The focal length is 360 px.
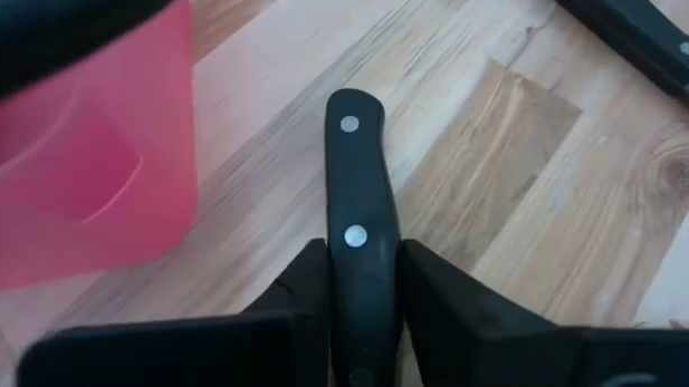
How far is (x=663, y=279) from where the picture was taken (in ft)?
0.360

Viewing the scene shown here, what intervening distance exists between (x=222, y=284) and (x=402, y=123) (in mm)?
81

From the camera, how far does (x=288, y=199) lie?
11.9cm

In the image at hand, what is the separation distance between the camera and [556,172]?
4.83 inches

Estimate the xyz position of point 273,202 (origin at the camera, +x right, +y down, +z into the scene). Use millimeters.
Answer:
(-23, 3, 117)

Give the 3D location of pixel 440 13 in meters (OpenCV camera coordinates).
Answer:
(0.039, -0.074, 0.148)

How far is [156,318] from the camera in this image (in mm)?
106

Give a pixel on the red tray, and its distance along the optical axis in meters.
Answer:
(89, 168), 0.111 meters

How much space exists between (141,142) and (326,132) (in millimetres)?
62

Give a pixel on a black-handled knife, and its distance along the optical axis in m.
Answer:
[361, 203], 0.096 m

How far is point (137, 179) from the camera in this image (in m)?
0.110

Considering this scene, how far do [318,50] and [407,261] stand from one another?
0.299ft

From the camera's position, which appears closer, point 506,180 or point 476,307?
point 476,307

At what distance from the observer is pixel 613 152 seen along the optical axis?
12.5 centimetres

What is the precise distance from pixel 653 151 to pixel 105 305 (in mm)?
186

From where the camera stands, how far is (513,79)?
0.447 ft

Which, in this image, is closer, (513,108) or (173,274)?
(173,274)

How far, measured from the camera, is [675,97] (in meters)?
0.132

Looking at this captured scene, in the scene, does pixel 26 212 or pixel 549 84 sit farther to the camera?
pixel 549 84
